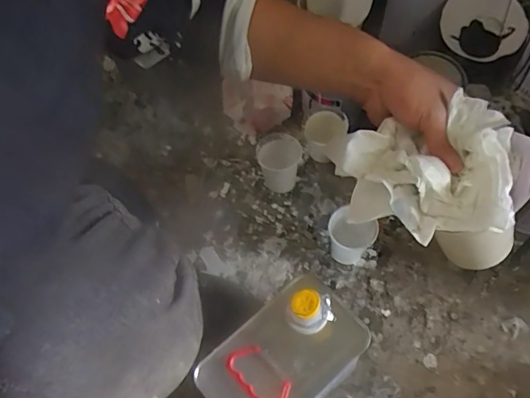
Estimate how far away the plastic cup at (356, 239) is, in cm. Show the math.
Edges: (348, 205), (348, 265)
Physical size ≈ 8.8 cm
Apparent size = 265 − 205 = 60 px
Focal length ≈ 460 px
Depth = focal length × physical size ÷ apparent size = 460 × 8.8 ÷ 60 = 67.5 cm
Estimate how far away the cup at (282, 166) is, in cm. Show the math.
Edges: (279, 132), (279, 193)
Physical size ≈ 9.7 cm
Apparent size = 193 − 132 = 61 px
Depth = focal length × physical size ÷ apparent size = 460 × 9.7 ÷ 61 = 73.1 cm
